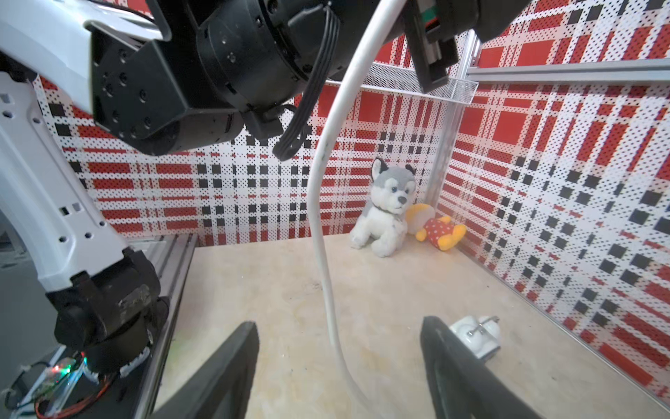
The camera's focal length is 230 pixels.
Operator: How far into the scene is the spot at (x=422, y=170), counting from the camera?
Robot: 79.9 centimetres
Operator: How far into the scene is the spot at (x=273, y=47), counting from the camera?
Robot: 11.9 centimetres
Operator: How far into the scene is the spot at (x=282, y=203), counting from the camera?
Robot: 67.0 centimetres
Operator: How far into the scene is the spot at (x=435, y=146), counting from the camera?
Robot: 77.8 centimetres
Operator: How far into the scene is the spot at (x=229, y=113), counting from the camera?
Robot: 16.7 centimetres
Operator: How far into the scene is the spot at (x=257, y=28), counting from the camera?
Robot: 11.8 centimetres
